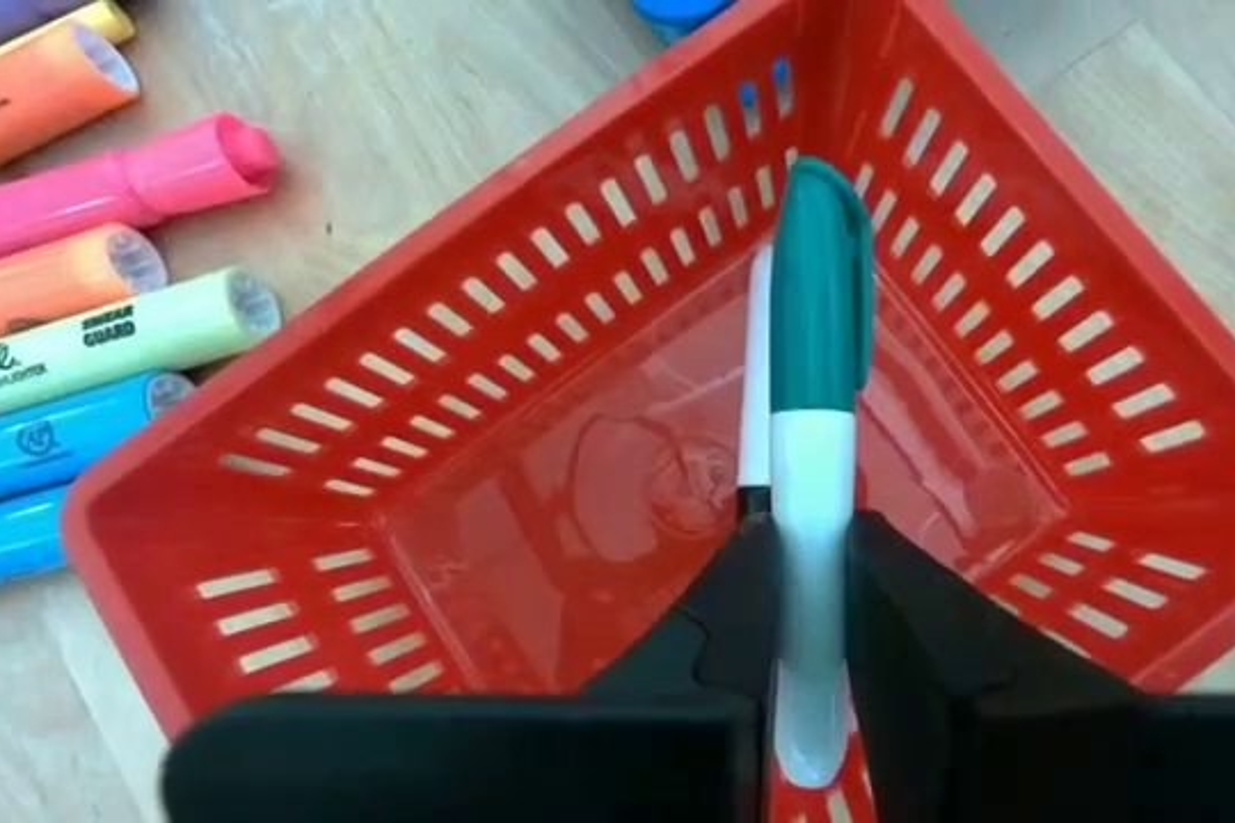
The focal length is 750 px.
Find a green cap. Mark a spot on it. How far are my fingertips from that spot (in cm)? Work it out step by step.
Where the fingertips would meet: pixel (798, 541), depth ≈ 10.9 cm
Green cap: pixel (824, 229), depth ≈ 9.8 cm
Forward = object depth − fingertip depth = 9.8 − 10.9 = -1.1 cm
Right of the fingertips ≈ 0.2 cm
Down from the fingertips ≈ -4.3 cm
Distance = √(forward² + right² + down²) = √((-1.1)² + 0.2² + (-4.3)²) = 4.4 cm
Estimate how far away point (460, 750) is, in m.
0.036
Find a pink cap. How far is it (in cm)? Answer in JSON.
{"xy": [209, 163], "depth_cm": 16.3}
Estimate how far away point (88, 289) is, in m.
0.162
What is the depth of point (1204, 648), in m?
0.094
